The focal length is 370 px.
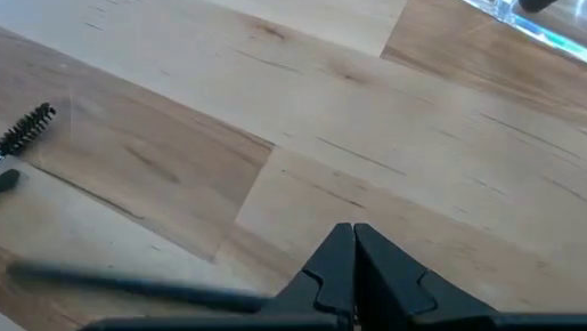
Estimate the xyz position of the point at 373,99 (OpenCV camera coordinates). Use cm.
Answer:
(2.7, -2.2, 12.4)

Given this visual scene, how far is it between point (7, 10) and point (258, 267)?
0.523 feet

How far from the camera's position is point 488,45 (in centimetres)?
12.3

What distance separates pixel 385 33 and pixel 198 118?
0.241 ft

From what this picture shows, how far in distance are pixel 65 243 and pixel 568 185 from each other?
161mm

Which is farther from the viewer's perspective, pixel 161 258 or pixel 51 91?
pixel 51 91

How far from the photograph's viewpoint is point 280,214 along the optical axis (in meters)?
0.117

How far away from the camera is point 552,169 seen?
0.346 feet

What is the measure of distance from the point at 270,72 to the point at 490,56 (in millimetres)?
77

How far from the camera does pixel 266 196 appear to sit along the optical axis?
12.0 centimetres

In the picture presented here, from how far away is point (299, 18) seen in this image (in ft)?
0.462

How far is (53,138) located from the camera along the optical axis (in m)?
0.143

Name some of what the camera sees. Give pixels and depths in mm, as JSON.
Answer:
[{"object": "spoolie", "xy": [21, 130], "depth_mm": 142}, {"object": "thin dark pencil", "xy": [133, 288], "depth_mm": 119}]

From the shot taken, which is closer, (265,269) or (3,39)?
(265,269)

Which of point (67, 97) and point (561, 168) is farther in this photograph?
point (67, 97)

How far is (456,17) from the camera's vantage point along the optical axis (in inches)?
5.06

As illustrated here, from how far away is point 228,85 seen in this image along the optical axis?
0.137 metres

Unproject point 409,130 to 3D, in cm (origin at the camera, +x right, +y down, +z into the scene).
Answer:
(3.8, -1.1, 11.8)
